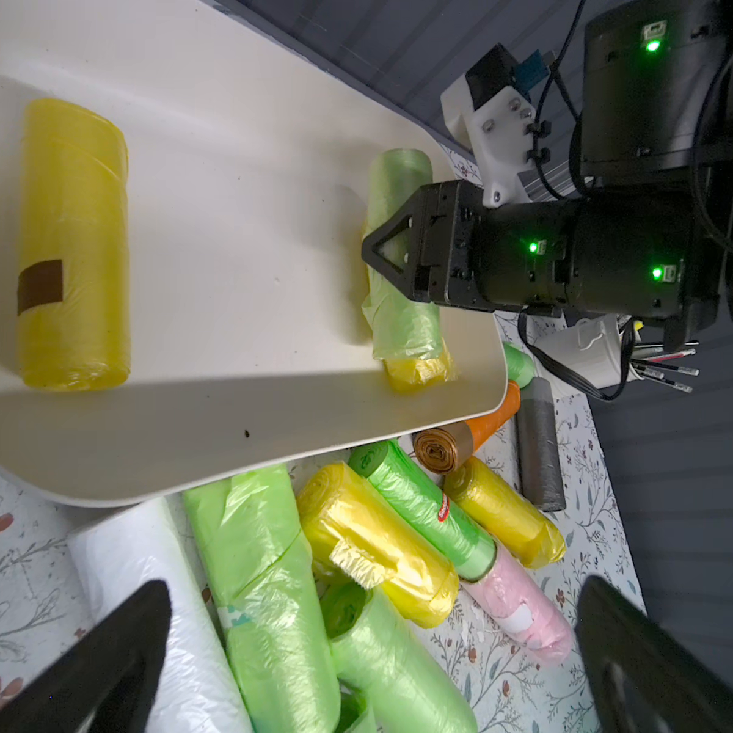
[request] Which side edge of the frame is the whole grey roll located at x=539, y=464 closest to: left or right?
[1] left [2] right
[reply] 2
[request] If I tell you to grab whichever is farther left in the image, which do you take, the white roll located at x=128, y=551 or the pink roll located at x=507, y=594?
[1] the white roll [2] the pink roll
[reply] 1
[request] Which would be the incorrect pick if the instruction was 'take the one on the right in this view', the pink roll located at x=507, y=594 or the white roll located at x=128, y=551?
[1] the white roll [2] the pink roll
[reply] 1
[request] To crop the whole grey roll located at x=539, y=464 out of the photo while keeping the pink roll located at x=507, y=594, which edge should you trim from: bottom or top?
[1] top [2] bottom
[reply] 1
